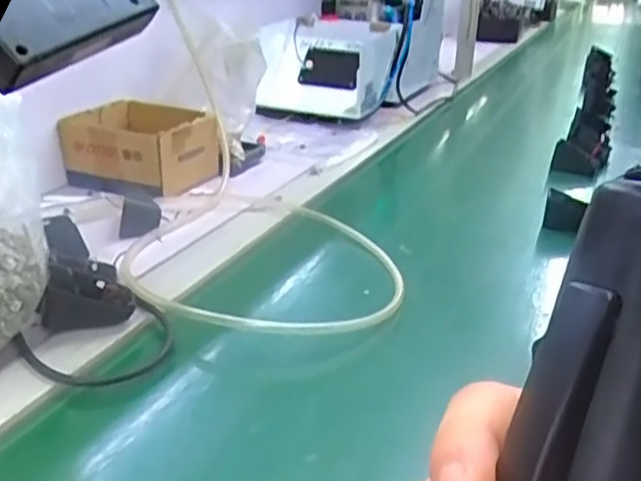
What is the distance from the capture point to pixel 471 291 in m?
0.626

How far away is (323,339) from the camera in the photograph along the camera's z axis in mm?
512

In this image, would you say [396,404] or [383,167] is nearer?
[396,404]

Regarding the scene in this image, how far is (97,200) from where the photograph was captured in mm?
758

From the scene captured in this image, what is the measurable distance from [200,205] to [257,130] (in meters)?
0.282

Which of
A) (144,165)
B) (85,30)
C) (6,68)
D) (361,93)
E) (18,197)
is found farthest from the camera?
(361,93)

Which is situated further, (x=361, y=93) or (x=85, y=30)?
(x=361, y=93)

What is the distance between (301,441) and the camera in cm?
43.1

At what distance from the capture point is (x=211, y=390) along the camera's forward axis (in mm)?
472

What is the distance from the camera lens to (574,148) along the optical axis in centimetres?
97.0

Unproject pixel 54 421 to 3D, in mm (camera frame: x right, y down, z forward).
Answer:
(-170, 116, 439)

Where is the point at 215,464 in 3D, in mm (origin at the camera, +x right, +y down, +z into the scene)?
(-64, 136, 413)

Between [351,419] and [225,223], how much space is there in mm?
324

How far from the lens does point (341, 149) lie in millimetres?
964

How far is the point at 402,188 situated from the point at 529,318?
0.543 metres

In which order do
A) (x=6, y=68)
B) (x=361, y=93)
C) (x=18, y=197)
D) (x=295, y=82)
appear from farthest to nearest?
(x=295, y=82) → (x=361, y=93) → (x=18, y=197) → (x=6, y=68)

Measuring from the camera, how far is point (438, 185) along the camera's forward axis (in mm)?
1136

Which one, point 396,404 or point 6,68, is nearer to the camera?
point 6,68

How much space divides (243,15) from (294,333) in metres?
0.913

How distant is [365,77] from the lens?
110.3 cm

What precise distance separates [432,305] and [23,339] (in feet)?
1.103

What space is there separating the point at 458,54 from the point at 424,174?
84.3cm

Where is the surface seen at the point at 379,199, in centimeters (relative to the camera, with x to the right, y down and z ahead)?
(9.8, -6.7, 110.5)
